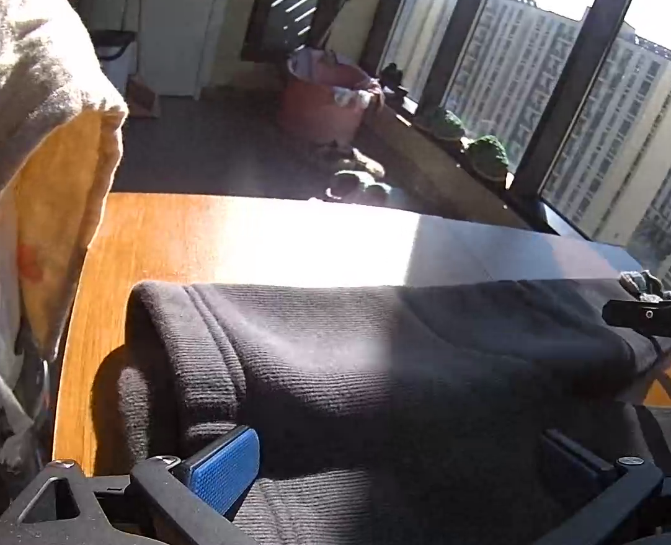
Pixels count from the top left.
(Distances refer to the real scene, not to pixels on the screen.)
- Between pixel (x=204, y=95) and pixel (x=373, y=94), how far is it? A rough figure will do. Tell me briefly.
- That's roughly 91 cm.
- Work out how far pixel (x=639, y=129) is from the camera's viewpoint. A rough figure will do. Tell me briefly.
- Its depth is about 109 cm.
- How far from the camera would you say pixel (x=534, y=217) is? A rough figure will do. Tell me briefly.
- Maybe 135 cm.
